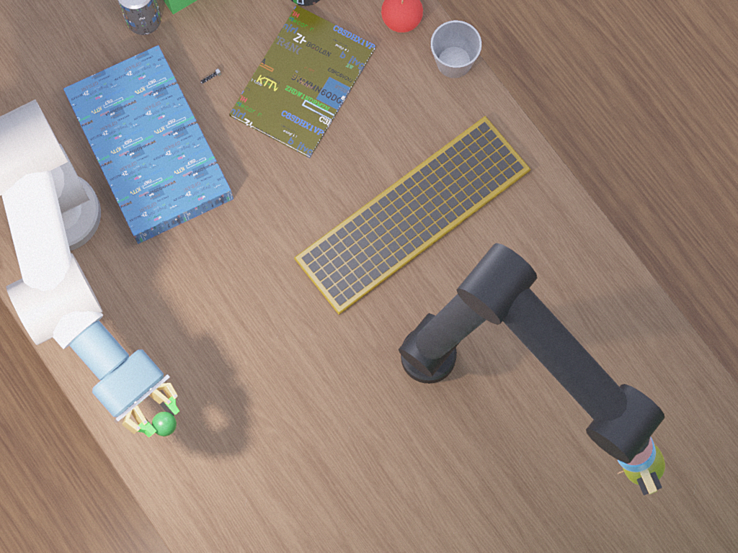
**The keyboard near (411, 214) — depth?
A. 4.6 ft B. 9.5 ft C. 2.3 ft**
B

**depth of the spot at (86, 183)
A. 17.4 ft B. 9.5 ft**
B

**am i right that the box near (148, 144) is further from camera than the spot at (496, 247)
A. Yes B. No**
A

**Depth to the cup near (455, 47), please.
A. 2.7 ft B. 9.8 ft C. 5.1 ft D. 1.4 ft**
B

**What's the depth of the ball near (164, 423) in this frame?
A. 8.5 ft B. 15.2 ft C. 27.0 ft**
A

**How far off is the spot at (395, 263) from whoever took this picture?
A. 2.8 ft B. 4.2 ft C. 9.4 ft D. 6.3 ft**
C

